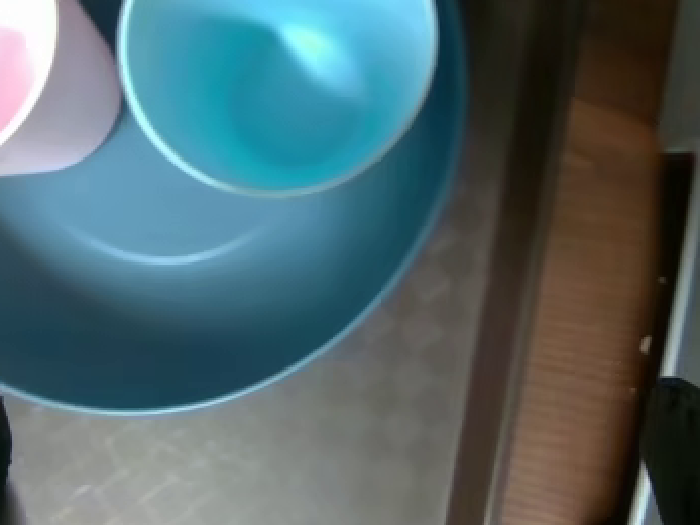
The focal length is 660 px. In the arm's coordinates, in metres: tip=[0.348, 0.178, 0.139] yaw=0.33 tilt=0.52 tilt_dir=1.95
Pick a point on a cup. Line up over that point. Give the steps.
Cup: pixel (279, 41)
Where the gripper would land: (321, 350)
Gap right in the image ≈ -0.016 m
Gap up in the image ≈ 0.105 m
Image right, in the arm's axes = (cos(yaw), sin(yaw)) = (cos(0.33), sin(0.33)) = (0.946, 0.324)
Image up, in the arm's axes = (-sin(yaw), cos(yaw)) = (-0.324, 0.946)
Move = gap right × image right + gap up × image up = -0.016 × (0.946, 0.324) + 0.105 × (-0.324, 0.946) = (-0.049, 0.094) m
Goal = tip + move = (0.348, 0.178) + (-0.049, 0.094) = (0.299, 0.272) m
Length of the move = √((-0.049)² + 0.094²) = 0.106 m
Lined up already (within 0.02 m)? 0.106 ≥ 0.02, so no
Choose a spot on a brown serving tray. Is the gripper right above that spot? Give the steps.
Brown serving tray: pixel (337, 471)
Where the gripper would land: (321, 350)
Gap right in the image ≈ 0.005 m
Gap up in the image ≈ -0.050 m
Image right, in the arm's axes = (cos(yaw), sin(yaw)) = (cos(0.33), sin(0.33)) = (0.946, 0.324)
Image up, in the arm's axes = (-sin(yaw), cos(yaw)) = (-0.324, 0.946)
Move = gap right × image right + gap up × image up = 0.005 × (0.946, 0.324) + (-0.050) × (-0.324, 0.946) = (0.021, -0.046) m
Goal = tip + move = (0.348, 0.178) + (0.021, -0.046) = (0.369, 0.132) m
Length of the move = √(0.021² + (-0.046)²) = 0.051 m
Lined up (within 0.02 m)? 0.051 ≥ 0.02, so no
